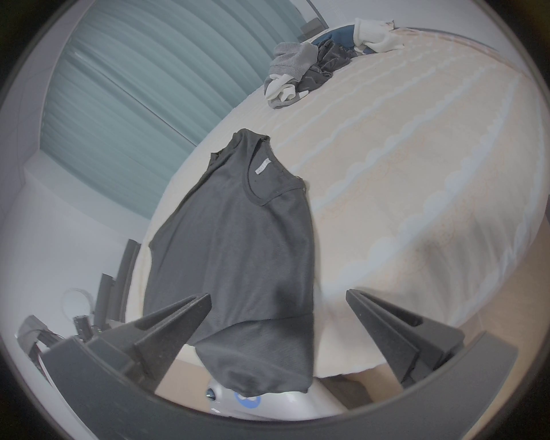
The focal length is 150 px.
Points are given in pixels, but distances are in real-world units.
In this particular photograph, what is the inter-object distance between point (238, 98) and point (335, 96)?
1414mm

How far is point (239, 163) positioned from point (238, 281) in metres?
0.235

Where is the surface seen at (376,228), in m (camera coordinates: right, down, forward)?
(0.080, 0.007, 0.103)

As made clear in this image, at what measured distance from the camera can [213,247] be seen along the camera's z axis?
0.219 meters

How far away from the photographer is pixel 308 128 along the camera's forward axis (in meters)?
0.223

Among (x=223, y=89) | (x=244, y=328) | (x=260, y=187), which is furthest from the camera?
(x=223, y=89)

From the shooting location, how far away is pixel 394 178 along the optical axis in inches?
4.22

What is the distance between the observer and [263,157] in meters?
0.248

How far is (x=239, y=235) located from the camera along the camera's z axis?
0.195m

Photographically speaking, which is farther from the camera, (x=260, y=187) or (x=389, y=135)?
(x=260, y=187)

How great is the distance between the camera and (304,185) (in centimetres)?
16.2

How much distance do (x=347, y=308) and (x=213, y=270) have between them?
174mm

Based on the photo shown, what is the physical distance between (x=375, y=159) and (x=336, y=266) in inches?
4.41

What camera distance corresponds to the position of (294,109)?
29.1 cm

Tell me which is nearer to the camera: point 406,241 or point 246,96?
point 406,241

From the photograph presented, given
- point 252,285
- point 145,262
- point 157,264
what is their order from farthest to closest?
point 145,262 > point 157,264 > point 252,285

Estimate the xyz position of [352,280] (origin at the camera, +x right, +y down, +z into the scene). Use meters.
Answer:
(0.058, 0.045, 0.098)

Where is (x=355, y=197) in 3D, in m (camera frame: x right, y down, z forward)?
(0.074, -0.021, 0.125)

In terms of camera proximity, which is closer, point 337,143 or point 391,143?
point 391,143

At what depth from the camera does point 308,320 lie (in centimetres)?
10.0

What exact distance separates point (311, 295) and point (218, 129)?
1054mm

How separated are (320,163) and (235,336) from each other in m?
0.214

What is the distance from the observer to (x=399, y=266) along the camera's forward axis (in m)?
0.081
